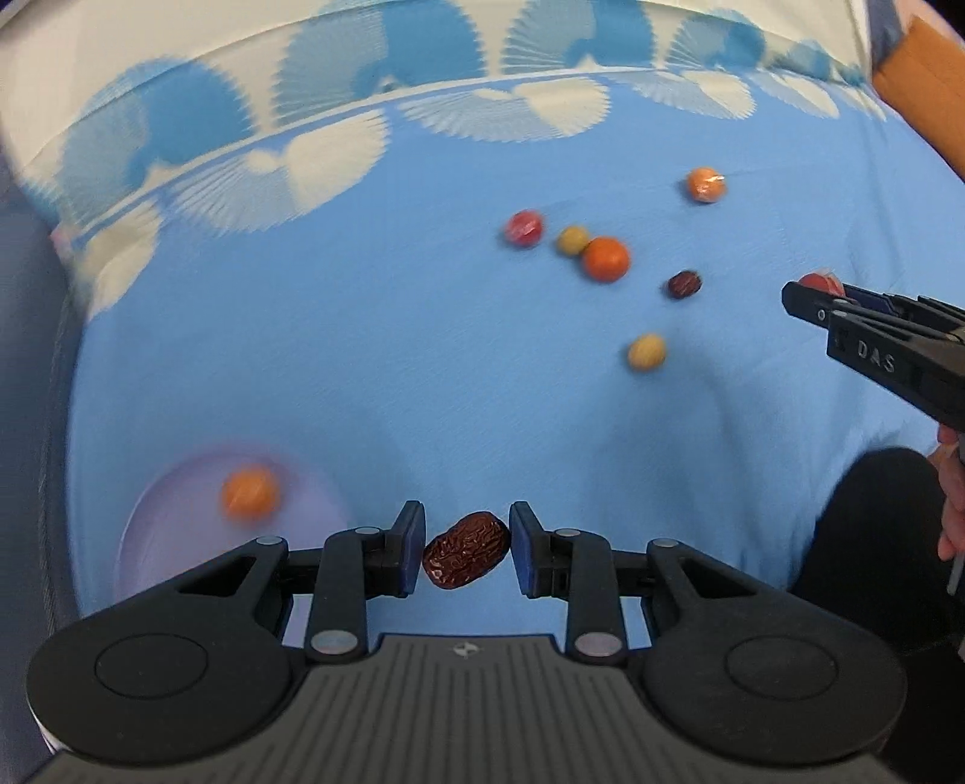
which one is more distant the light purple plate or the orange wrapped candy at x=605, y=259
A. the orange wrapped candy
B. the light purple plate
A
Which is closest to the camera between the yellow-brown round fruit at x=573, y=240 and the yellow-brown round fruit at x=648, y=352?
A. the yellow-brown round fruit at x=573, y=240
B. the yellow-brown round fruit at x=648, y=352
B
